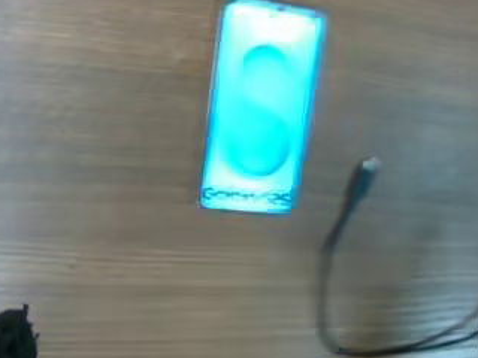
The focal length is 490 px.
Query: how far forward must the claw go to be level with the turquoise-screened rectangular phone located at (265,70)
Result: Approximately 262 mm.
